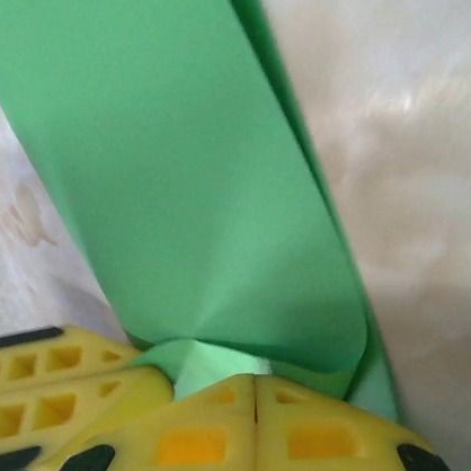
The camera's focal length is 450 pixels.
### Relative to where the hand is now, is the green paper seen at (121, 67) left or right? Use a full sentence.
Horizontally, the green paper seen at (121, 67) is offset from the gripper to the left.

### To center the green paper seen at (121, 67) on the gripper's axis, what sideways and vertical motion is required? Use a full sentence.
Aligning the claw with the green paper seen at (121, 67) in gripper coordinates takes 27 millimeters left and 63 millimeters up.

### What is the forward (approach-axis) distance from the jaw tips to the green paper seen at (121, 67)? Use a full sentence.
The green paper seen at (121, 67) lies ahead of the gripper tips, along the gripper axis, by 29 millimeters.

